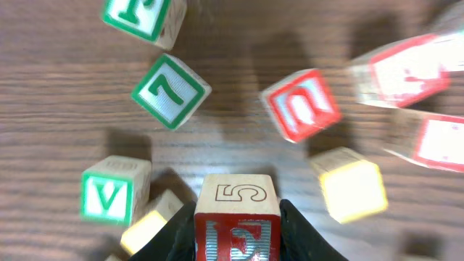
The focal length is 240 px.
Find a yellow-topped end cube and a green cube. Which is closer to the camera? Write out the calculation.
Yellow-topped end cube: pixel (167, 205), depth ≈ 15.1 cm
Green cube: pixel (171, 91), depth ≈ 12.3 cm
Depths: 12.3 < 15.1
Closer to the camera: green cube
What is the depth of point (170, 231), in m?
0.068
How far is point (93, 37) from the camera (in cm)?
14.7
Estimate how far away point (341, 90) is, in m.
0.152
